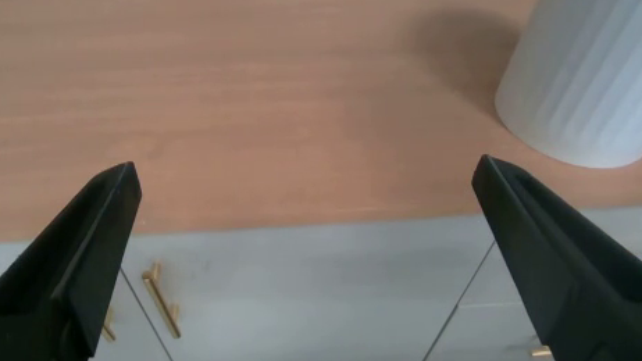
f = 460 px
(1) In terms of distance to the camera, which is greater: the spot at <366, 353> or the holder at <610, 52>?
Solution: the spot at <366, 353>
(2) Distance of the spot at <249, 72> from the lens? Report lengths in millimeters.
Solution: 565 millimeters
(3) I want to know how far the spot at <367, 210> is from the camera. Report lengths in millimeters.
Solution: 430 millimeters
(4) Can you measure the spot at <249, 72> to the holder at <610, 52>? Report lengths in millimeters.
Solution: 368 millimeters
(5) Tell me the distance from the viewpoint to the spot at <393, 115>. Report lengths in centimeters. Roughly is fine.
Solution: 53 centimeters
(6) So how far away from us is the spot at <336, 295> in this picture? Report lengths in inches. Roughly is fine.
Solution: 23 inches
